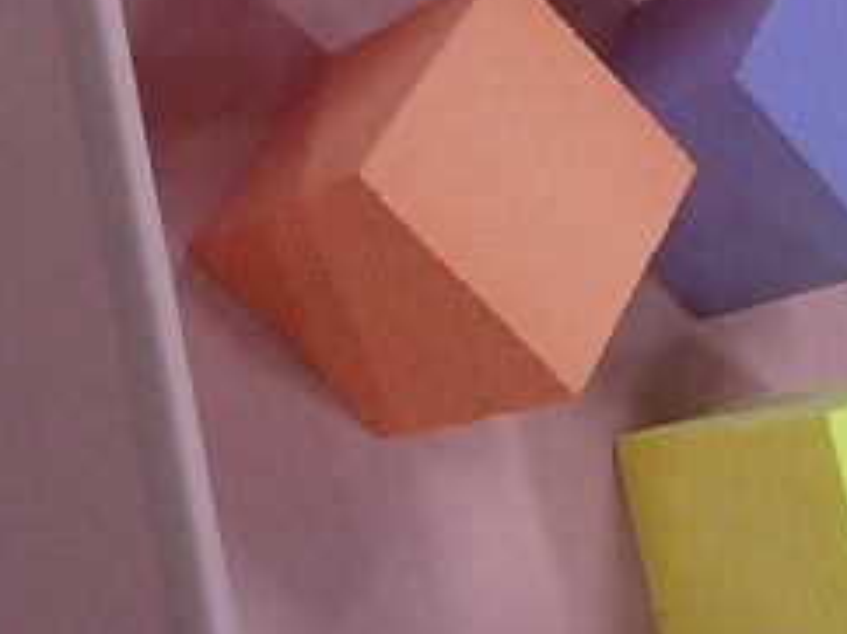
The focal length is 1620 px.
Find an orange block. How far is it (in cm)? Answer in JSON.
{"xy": [449, 222], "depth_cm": 29.4}
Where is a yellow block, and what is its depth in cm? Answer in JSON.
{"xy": [838, 555], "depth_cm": 33.8}
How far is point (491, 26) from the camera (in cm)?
31.2
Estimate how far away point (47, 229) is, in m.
0.239
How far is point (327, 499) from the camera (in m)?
0.334
